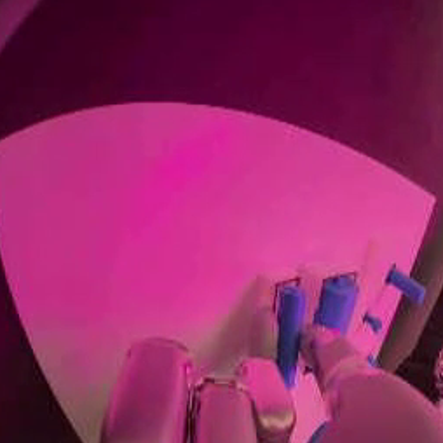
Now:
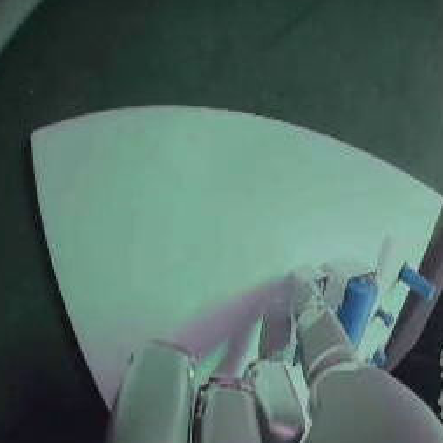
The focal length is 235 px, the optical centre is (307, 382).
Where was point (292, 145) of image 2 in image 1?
[257, 140]
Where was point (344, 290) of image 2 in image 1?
[320, 291]
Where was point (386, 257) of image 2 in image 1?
[371, 258]
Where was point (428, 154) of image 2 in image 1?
[415, 152]
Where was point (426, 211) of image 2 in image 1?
[416, 213]
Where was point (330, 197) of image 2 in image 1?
[304, 195]
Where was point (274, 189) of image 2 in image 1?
[239, 186]
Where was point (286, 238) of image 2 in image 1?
[256, 238]
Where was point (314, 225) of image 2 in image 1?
[287, 224]
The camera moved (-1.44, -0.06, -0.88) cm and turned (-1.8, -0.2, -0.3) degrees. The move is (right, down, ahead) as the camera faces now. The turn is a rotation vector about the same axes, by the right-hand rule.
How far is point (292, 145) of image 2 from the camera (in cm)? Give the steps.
Match in image 1: (257, 140)
Lens distortion: too large to triangulate
Depth ~ 8.8 cm
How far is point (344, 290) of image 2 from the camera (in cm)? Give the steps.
Match in image 1: (320, 291)
Lens distortion: too large to triangulate
Depth ~ 15.4 cm
